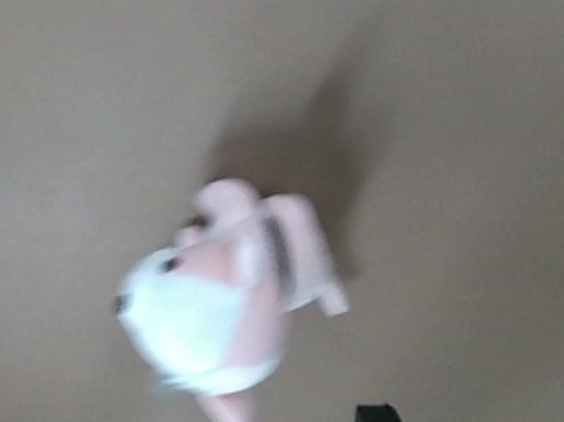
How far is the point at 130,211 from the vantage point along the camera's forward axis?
25.36 inches

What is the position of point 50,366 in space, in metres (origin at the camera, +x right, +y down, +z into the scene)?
(-0.226, 0.151, 0.732)

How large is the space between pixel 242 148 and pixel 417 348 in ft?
0.786

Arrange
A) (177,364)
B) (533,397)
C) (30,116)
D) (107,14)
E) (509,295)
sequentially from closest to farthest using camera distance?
(177,364) < (107,14) < (30,116) < (509,295) < (533,397)

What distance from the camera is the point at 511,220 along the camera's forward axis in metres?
0.630

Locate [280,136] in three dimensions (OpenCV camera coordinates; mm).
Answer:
(-3, -60, 605)

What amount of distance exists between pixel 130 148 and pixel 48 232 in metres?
0.117

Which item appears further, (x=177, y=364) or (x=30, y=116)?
(x=30, y=116)

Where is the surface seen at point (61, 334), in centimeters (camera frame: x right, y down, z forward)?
(-20.9, 11.7, 71.3)

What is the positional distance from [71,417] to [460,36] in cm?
51.7

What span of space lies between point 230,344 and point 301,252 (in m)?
0.115

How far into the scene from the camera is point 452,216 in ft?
2.070

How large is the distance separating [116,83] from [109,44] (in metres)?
0.033

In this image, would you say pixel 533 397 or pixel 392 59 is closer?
pixel 392 59

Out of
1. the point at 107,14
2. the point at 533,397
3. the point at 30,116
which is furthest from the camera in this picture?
the point at 533,397

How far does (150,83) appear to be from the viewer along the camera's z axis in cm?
58.8

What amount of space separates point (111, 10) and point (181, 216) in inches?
7.24

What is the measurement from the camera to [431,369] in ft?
2.315

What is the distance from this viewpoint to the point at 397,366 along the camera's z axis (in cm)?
70.6

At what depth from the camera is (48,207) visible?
64.7 centimetres

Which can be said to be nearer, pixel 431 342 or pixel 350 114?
pixel 350 114

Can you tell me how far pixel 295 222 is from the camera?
1.966 feet

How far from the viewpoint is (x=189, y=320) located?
0.500 metres
